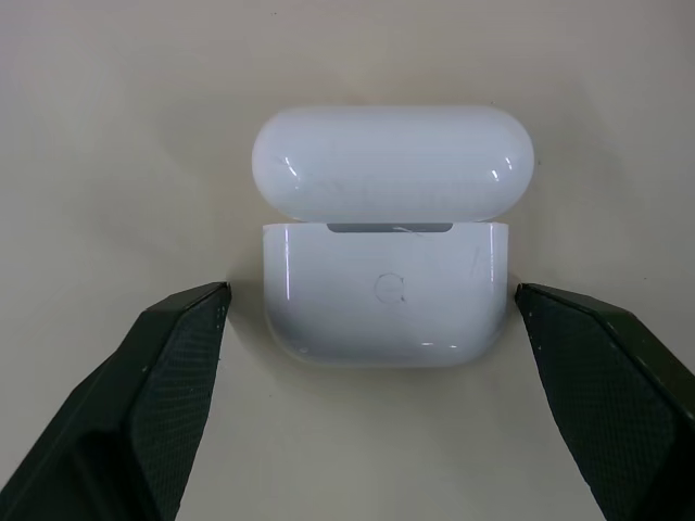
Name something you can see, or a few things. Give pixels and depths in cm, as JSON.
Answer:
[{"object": "white case", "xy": [387, 299], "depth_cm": 8.6}]

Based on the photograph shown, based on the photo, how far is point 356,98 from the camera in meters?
0.098

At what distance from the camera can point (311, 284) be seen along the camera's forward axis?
0.087m

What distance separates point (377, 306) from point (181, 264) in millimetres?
48

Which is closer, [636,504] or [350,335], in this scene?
[636,504]

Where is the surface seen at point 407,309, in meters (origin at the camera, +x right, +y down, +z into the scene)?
(0.012, 0.010, 0.086)

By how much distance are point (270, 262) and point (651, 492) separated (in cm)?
7.4

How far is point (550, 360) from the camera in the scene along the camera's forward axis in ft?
0.272

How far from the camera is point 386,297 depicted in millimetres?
86

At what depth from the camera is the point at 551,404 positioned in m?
0.084

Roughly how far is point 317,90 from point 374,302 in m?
0.051

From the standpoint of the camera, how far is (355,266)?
86 millimetres

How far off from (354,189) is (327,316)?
0.027 meters

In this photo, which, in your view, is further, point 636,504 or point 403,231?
point 403,231

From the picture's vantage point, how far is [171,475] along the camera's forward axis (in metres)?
0.066

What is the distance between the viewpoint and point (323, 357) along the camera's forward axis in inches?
3.52

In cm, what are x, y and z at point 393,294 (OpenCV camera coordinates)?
(0.9, 0.7, 8.6)
